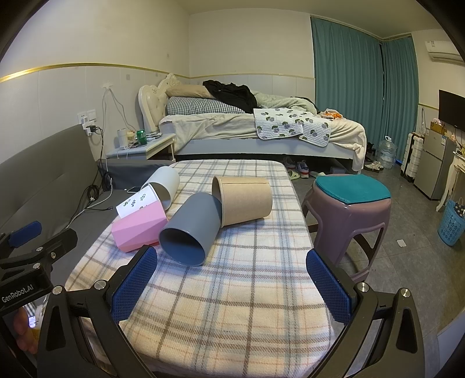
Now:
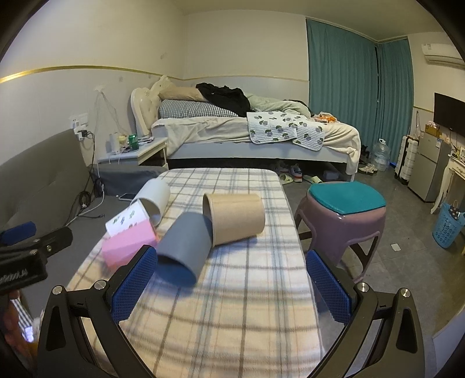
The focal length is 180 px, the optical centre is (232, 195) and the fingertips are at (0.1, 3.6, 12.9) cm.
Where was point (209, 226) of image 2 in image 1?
[219, 207]
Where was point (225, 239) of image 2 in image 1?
[234, 220]
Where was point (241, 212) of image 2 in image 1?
[249, 194]
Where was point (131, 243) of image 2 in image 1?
[141, 222]
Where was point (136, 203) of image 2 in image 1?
[147, 187]
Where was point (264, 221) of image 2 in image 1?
[271, 206]
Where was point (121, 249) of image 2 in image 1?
[131, 228]
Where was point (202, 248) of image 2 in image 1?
[211, 226]
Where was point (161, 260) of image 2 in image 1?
[171, 239]
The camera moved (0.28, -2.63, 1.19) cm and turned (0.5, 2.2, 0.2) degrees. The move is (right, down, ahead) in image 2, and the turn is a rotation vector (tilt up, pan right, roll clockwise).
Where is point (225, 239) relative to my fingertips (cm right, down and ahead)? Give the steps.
Match in image 1: (234, 220)
Lens distortion: too large to triangulate
Depth ≈ 26.9 cm
Right of the camera ≈ -1.0 cm
Down from the camera ≈ 6.8 cm
From the fingertips = (right, down, depth) - fingertips = (-1.0, 6.8, 26.9) - (0.1, 3.6, 12.9) = (-1.1, 3.2, 14.0) cm
Would the fingertips close on that exact spot? no
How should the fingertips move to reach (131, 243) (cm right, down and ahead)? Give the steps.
Match in image 1: (141, 222)
Lens distortion: too large to triangulate
Depth ≈ 22.4 cm
Right of the camera ≈ -14.7 cm
Down from the camera ≈ 6.9 cm
From the fingertips = (right, down, depth) - fingertips = (-14.7, 6.9, 22.4) - (0.1, 3.6, 12.9) = (-14.8, 3.3, 9.5) cm
Would the fingertips close on that exact spot? no
